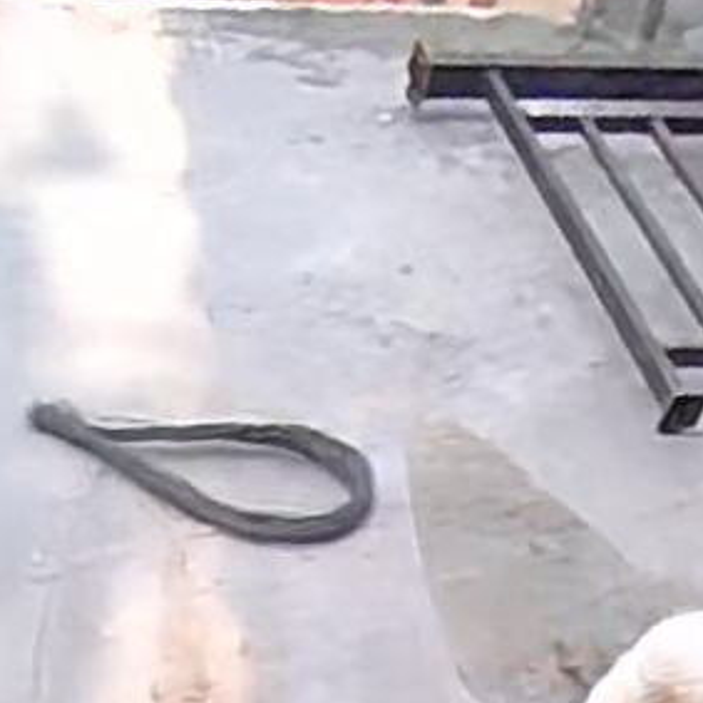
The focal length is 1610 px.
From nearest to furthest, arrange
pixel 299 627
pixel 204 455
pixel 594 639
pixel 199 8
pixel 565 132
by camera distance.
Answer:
1. pixel 594 639
2. pixel 299 627
3. pixel 204 455
4. pixel 565 132
5. pixel 199 8

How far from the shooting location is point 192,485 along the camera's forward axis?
5.786 feet

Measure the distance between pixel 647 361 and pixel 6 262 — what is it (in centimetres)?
81.2

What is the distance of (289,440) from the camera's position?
1846 millimetres

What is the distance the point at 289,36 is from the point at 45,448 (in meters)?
1.146

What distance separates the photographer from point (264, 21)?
2.726 meters

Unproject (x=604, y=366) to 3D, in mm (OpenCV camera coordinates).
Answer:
(310, 20, 2020)

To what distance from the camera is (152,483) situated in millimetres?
1756

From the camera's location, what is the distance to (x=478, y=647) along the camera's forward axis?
2.192 feet

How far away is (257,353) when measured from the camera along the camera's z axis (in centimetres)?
197.4

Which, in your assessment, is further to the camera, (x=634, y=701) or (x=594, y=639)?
(x=594, y=639)

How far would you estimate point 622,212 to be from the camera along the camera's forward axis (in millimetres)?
2348

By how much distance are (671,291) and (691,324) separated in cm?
7.5

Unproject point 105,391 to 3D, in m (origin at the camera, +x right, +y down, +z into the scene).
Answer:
(-0.286, 0.046, 1.861)

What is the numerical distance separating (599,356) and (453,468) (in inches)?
52.08

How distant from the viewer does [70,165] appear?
7.380 feet

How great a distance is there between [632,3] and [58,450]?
5.118 feet

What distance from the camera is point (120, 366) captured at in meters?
1.901

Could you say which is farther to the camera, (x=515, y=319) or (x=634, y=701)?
(x=515, y=319)

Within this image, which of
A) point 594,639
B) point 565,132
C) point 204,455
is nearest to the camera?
point 594,639

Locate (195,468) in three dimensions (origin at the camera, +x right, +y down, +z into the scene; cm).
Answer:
(-17.4, 13.0, 178.4)

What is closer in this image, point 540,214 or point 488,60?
point 540,214

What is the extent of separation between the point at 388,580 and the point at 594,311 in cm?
60.0
